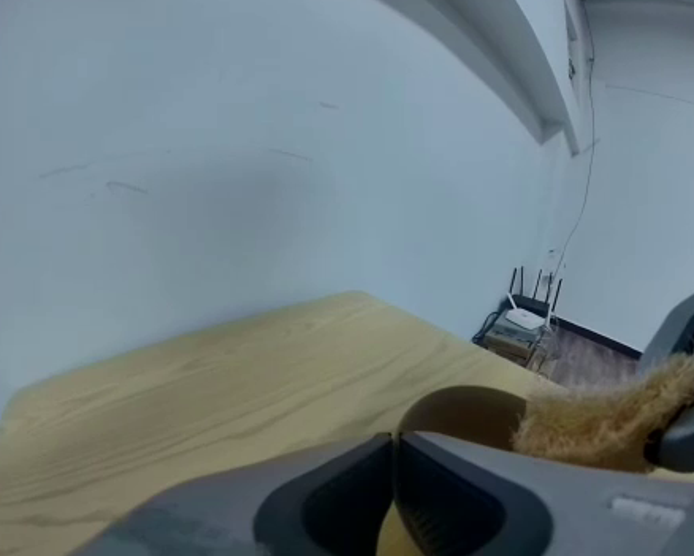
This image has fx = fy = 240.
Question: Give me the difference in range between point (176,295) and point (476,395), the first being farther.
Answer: By about 0.168 meters.

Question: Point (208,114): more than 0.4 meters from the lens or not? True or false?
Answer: false

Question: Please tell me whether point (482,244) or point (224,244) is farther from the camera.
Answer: Point (482,244) is more distant.

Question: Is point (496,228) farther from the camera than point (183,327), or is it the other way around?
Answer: It's point (496,228).

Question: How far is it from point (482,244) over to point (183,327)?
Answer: About 0.932 meters, straight-line.

